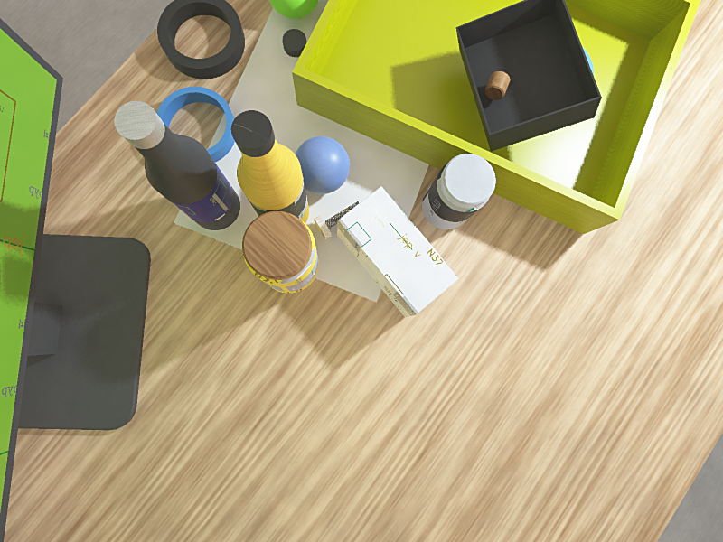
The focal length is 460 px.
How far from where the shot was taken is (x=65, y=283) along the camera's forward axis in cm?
53.6

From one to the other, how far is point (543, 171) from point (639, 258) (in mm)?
165

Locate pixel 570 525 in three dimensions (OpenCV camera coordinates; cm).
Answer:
(24.4, 29.7, 54.2)

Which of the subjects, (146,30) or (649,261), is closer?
(649,261)

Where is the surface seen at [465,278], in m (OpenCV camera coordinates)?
(0.129, 0.009, 0.574)

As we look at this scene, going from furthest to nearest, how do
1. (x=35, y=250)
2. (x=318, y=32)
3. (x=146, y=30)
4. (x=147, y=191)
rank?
(x=146, y=30) > (x=147, y=191) > (x=318, y=32) > (x=35, y=250)

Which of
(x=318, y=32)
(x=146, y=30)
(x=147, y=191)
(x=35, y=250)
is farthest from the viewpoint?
(x=146, y=30)

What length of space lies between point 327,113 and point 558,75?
0.902 ft

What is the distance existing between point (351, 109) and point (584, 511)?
54.4 cm

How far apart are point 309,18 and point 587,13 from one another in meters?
0.376

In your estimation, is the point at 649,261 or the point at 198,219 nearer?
the point at 198,219

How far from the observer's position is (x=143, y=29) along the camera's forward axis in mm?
1233

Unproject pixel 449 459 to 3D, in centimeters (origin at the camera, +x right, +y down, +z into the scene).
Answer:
(10.3, 22.1, 54.4)

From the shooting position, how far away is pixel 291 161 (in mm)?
417

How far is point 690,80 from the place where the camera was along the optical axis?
62.9cm

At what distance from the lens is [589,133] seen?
60.6 centimetres

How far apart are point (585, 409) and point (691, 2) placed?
50.7cm

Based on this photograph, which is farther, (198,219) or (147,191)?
(147,191)

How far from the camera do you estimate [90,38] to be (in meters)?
1.221

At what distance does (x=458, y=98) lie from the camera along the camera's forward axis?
0.602 m

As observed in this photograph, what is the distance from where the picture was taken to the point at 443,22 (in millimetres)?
615

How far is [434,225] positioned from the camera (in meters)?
0.572

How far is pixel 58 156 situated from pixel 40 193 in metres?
0.123
